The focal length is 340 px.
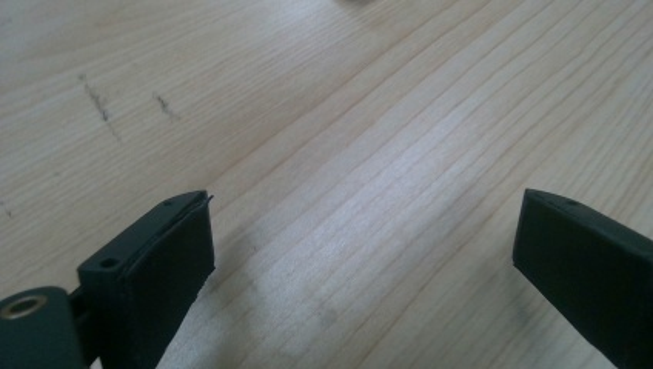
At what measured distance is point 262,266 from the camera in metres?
0.109

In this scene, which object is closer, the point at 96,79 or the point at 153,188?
the point at 153,188

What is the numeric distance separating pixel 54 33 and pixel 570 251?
0.701 ft

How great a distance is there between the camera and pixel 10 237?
0.116 m

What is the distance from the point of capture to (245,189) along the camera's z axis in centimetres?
12.0

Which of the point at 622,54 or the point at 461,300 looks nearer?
the point at 461,300

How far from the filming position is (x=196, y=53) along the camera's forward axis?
0.479ft

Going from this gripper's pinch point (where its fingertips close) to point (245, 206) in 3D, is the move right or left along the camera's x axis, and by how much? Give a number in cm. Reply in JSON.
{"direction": "left", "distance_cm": 3.8}

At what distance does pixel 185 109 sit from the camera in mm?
134

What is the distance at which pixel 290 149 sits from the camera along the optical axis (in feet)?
0.413

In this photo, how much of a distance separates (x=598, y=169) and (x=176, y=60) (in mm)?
172

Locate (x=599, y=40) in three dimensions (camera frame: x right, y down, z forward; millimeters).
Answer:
(118, -62, 143)

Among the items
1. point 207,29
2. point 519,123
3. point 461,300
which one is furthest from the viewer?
point 207,29

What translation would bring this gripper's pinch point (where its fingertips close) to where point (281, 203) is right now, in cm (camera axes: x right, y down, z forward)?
(-2.6, -0.1, 0.4)

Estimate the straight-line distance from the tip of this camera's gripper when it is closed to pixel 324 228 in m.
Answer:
0.013

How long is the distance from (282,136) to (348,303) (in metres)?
0.065

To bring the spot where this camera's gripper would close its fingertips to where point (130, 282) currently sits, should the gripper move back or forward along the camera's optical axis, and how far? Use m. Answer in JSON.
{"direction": "back", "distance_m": 0.056}

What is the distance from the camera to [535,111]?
5.10 inches

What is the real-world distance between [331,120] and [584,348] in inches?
4.30

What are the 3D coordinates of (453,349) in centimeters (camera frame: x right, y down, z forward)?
(3.8, 4.9, 9.8)

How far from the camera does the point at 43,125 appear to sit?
0.133 m

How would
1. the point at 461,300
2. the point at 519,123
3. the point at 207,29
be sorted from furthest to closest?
the point at 207,29 → the point at 519,123 → the point at 461,300

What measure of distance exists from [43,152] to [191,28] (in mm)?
80

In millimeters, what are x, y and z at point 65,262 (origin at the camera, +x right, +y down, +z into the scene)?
(-88, 26, 112)

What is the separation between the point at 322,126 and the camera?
0.129 m

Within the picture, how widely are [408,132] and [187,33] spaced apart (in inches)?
4.31

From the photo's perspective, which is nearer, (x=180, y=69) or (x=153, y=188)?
(x=153, y=188)
